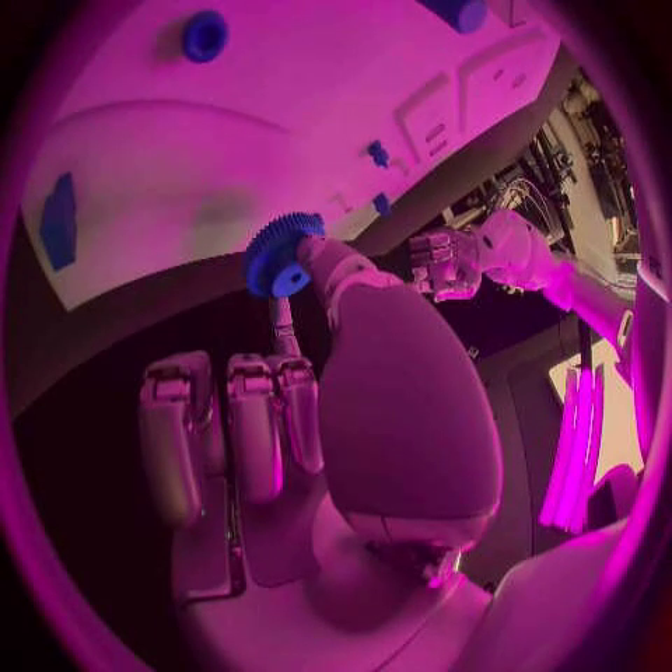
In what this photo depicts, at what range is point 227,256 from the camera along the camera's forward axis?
0.577ft

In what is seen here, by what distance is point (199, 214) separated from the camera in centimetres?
9.9

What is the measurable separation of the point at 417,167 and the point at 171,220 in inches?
10.87

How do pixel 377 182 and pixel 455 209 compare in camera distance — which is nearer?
pixel 377 182

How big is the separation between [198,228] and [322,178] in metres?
0.108

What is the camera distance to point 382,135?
4.88 inches

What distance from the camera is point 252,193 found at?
0.380 ft

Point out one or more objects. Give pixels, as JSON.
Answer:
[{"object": "toothed gear", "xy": [286, 254]}]

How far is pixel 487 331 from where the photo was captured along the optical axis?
6.910ft

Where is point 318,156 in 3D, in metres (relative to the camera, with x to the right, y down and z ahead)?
(-0.009, -0.109, 0.118)

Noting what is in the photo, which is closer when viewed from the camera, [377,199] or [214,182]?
[214,182]

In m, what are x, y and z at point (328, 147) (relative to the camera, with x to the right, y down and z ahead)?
(-0.002, -0.113, 0.115)

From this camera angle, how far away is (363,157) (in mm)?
142

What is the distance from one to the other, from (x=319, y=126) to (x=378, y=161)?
0.218ft

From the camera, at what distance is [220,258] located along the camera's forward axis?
0.169 metres

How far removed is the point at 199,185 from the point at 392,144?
0.548 feet

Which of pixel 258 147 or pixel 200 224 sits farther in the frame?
pixel 200 224

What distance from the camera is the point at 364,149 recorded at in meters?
0.132
